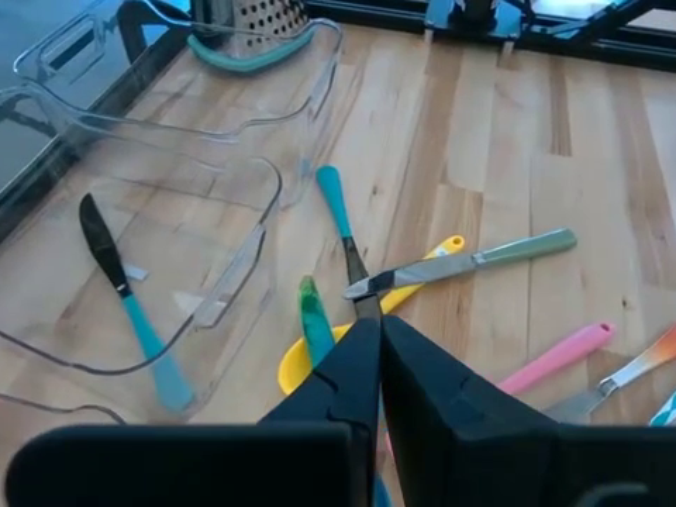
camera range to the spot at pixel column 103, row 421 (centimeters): 29.9
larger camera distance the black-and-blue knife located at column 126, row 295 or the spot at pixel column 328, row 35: spot at pixel column 328, row 35
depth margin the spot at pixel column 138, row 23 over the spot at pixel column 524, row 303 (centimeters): 22.0
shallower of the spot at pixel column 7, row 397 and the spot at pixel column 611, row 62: spot at pixel column 7, row 397
